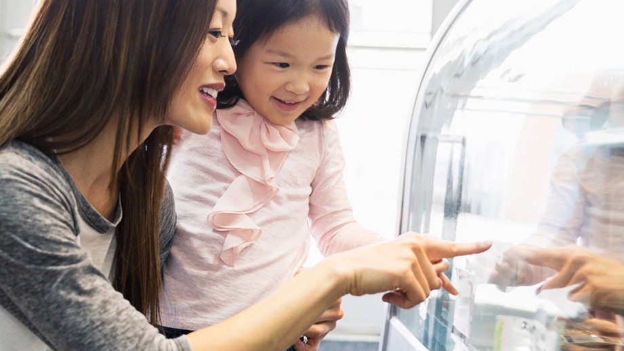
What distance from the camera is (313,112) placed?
115 centimetres

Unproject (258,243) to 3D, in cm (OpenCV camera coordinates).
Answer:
(-8, 10, 107)

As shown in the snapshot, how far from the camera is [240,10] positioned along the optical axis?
3.42 feet

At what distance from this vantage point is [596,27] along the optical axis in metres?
0.63

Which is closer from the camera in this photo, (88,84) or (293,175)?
(88,84)

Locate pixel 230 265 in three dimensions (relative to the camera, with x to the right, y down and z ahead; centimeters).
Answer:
(-12, 13, 104)

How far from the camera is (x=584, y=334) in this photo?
0.59 meters

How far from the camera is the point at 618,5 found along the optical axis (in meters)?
0.61

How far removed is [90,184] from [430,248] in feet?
1.28

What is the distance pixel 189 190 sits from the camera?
108cm

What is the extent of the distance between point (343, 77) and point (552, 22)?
50 cm

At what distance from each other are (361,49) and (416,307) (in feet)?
6.34

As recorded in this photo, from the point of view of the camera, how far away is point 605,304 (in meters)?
0.57

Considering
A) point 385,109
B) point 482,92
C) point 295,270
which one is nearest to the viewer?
point 482,92

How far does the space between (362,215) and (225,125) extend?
1.87 m

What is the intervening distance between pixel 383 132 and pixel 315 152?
1.73 m

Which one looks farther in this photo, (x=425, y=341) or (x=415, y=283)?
(x=425, y=341)

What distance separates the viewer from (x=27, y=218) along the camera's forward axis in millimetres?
650

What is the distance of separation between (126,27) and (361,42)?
2.14 m

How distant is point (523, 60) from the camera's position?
29.9 inches

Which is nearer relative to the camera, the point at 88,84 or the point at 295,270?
the point at 88,84

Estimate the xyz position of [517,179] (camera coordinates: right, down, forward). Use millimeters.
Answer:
(204, 4, 724)

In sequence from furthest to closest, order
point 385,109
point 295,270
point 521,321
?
point 385,109, point 295,270, point 521,321
